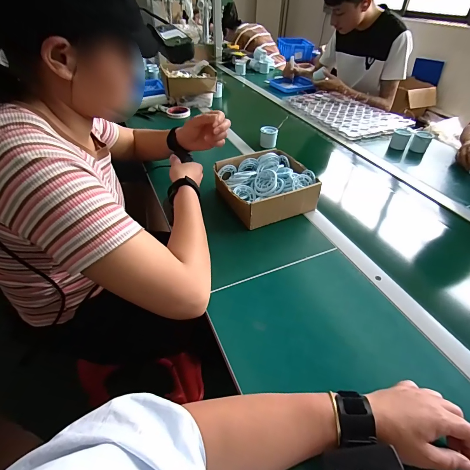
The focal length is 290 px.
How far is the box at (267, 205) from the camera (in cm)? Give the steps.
Opposite edges: (229, 207), (318, 179)
Physical span ≈ 22.2 cm
Span in the image = √((318 - 229)² + (207 - 179)²) = 93 px
Depth = focal length · physical span / span in the image = 290 · 22.2 / 93 = 69.2 cm
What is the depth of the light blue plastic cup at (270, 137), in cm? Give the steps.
Opposite edges: (269, 126), (269, 149)
Physical span ≈ 7.4 cm
Span in the image = 149 - 126 = 23 px
Depth = focal length · physical span / span in the image = 290 · 7.4 / 23 = 93.3 cm
